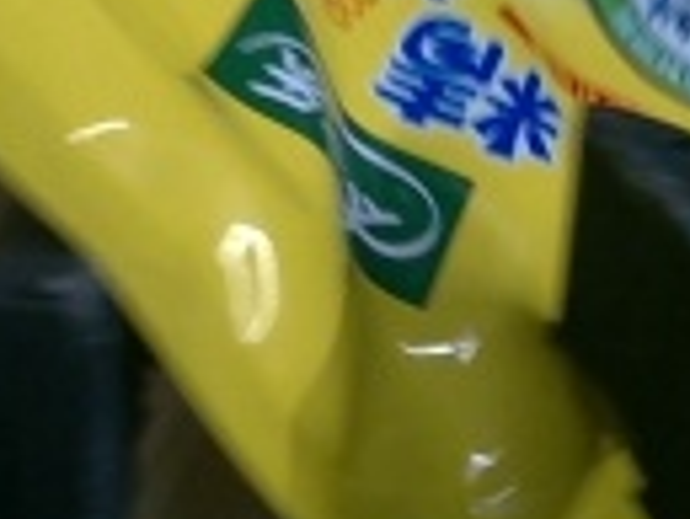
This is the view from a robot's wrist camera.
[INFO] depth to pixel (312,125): 102mm
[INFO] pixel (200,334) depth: 85mm
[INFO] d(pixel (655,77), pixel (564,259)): 65mm
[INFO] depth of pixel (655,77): 162mm
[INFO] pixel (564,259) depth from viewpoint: 107mm
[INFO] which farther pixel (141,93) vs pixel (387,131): pixel (387,131)
